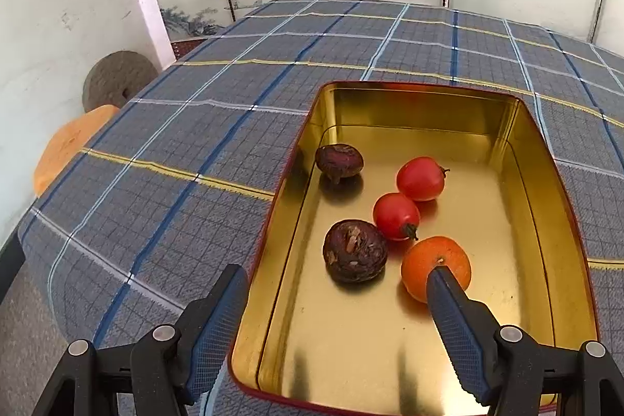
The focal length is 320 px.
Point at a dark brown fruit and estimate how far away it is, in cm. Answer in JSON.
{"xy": [355, 251], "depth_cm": 17.5}
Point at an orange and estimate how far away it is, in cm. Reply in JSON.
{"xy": [433, 251], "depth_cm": 16.2}
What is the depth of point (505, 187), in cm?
22.6
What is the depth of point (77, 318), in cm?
16.8
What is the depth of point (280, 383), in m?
0.147
